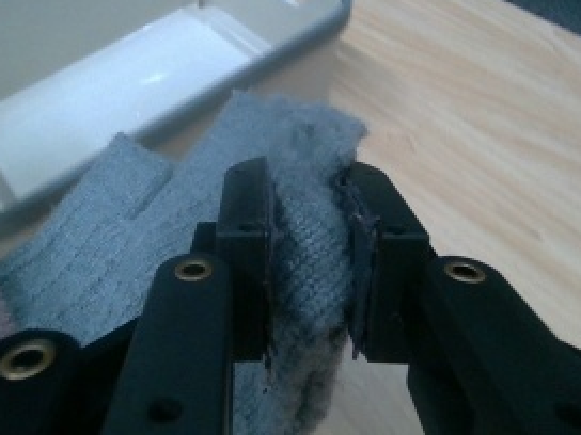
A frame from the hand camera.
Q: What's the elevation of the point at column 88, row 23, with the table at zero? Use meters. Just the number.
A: 0.029
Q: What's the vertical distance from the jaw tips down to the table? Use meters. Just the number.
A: 0.155
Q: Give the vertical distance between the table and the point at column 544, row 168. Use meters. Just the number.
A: 0.000
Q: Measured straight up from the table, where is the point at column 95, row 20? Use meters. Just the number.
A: 0.029
